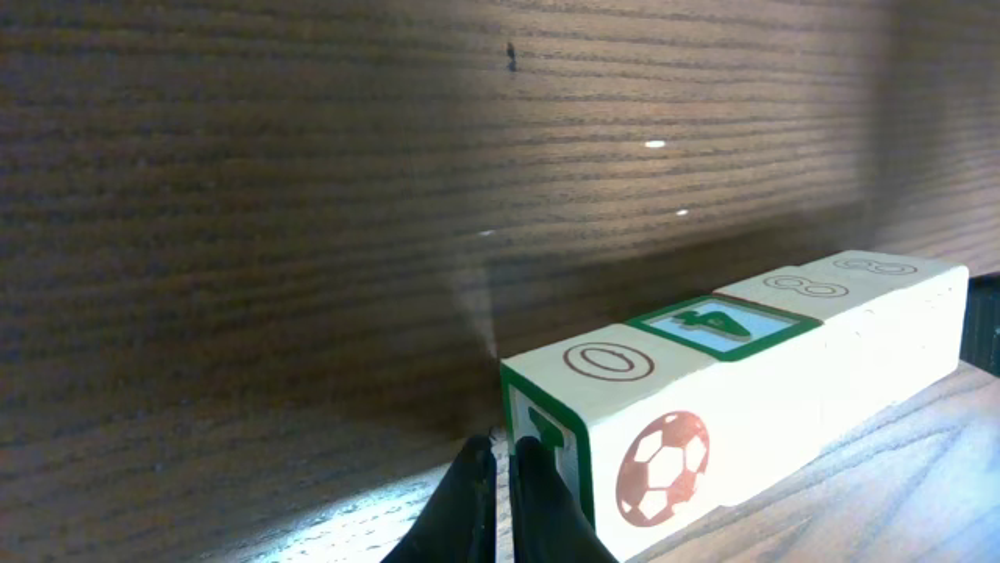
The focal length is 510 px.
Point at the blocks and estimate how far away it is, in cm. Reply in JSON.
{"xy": [735, 390], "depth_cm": 9.2}
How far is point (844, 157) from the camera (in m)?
0.15
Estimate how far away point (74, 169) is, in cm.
6.6
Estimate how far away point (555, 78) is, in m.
0.10
